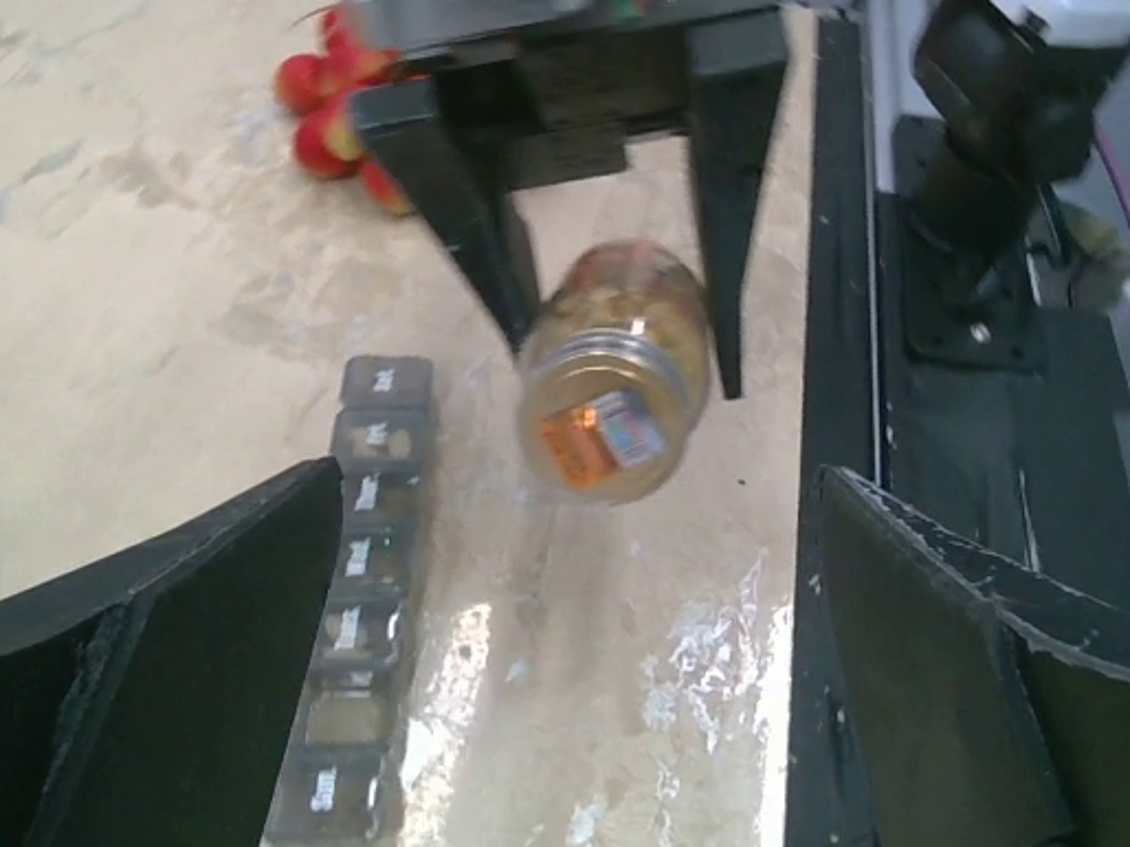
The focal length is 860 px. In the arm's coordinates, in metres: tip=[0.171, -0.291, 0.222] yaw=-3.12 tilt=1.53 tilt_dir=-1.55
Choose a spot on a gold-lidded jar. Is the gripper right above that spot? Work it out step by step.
Gold-lidded jar: pixel (616, 355)
Where the gripper would land: (603, 786)
Gap right in the picture ≈ 0.006 m
Gap up in the picture ≈ 0.053 m
Picture right, in the arm's axes = (cos(yaw), sin(yaw)) = (cos(-3.12), sin(-3.12)) = (-1.000, -0.022)
Picture up, in the arm's axes = (-sin(yaw), cos(yaw)) = (0.022, -1.000)
Move = gap right × picture right + gap up × picture up = 0.006 × (-1.000, -0.022) + 0.053 × (0.022, -1.000) = (-0.005, -0.053) m
New position = tip + move = (0.171, -0.291) + (-0.005, -0.053) = (0.166, -0.344) m
Length of the move = √((-0.005)² + (-0.053)²) = 0.053 m
Lined up (within 0.02 m)? 0.053 ≥ 0.02, so no
